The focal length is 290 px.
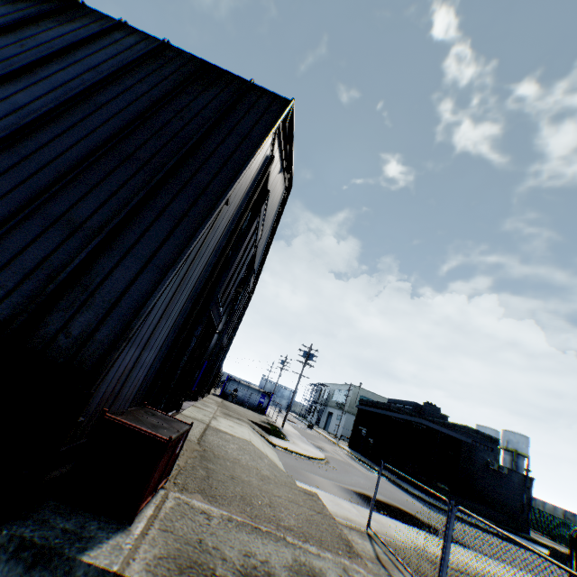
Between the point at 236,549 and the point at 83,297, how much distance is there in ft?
15.9

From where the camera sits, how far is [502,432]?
53.8m

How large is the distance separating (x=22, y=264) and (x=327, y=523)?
891 cm

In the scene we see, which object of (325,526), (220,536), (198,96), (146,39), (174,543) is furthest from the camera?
(146,39)

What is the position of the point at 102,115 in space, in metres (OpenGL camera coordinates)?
(-4.45, 4.13, -6.90)

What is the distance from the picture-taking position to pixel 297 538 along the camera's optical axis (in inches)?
235

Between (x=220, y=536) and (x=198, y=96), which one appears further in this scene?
(x=198, y=96)

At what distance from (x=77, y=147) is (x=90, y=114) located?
1.19 meters

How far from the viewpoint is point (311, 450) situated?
23688 millimetres

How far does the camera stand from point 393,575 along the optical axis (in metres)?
7.34

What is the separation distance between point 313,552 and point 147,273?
20.6ft

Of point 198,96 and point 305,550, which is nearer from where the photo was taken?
point 305,550

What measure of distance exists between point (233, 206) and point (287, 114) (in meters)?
3.61

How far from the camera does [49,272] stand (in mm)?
4820

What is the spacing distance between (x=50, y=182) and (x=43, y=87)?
3.17 m

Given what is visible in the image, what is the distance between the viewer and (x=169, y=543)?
165 inches

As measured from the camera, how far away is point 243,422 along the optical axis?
19.7 metres

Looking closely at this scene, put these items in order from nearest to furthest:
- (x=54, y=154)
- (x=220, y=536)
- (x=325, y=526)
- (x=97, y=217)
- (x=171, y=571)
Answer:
(x=171, y=571) → (x=220, y=536) → (x=97, y=217) → (x=54, y=154) → (x=325, y=526)

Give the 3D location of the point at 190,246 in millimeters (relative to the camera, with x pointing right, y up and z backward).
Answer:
(-1905, 816, -5617)

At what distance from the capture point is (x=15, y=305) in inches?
176

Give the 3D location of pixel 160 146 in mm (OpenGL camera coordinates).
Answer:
(-3049, 3393, -6895)

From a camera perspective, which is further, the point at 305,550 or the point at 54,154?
the point at 54,154

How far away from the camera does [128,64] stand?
8.01m
